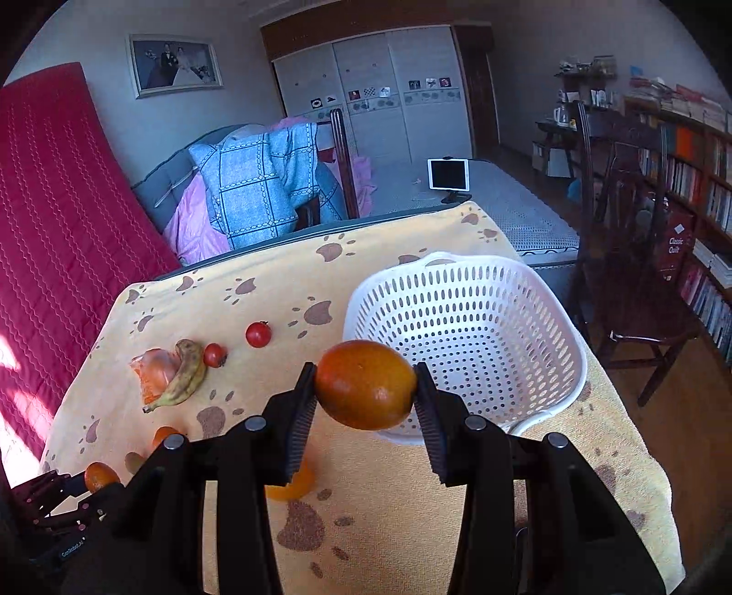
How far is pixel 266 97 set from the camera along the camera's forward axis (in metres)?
2.639

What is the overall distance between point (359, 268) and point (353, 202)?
0.480 m

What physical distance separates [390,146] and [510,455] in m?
3.806

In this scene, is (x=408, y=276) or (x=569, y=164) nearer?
(x=408, y=276)

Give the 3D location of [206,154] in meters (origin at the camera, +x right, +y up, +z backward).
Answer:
(-0.485, 0.451, -0.687)

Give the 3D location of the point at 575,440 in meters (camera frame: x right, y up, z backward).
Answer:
(0.167, -0.110, -0.153)

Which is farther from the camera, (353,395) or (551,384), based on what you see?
(551,384)

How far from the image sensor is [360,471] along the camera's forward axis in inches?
7.41

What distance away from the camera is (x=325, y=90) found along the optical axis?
287.6cm

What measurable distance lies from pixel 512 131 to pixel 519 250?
403.9cm

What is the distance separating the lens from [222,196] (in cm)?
64.9

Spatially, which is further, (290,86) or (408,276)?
(290,86)

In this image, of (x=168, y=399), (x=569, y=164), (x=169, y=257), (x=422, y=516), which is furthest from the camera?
(x=569, y=164)

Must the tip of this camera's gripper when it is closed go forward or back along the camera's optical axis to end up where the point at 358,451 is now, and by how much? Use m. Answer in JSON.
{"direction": "forward", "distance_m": 0.073}

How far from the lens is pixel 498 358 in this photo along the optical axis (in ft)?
0.778

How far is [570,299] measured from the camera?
2.912 ft

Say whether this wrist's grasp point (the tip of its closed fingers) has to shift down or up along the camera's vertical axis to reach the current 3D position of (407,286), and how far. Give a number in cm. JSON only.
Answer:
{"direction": "up", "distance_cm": 5.0}

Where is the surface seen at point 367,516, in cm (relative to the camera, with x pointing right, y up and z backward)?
(0.3, -15.5, -15.8)

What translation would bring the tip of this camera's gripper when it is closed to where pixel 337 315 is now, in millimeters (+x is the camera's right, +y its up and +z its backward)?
(-31, 19, -205)

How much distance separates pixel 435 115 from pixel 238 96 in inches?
92.72

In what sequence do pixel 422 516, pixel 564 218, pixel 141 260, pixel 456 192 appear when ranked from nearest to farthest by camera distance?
pixel 422 516 < pixel 141 260 < pixel 456 192 < pixel 564 218

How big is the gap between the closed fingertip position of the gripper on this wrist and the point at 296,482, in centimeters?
10.8

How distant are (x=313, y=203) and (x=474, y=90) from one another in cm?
509.7

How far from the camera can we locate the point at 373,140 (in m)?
3.236

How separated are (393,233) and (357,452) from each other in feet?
1.115

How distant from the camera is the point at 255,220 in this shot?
27.17 inches

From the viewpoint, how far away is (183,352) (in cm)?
29.3
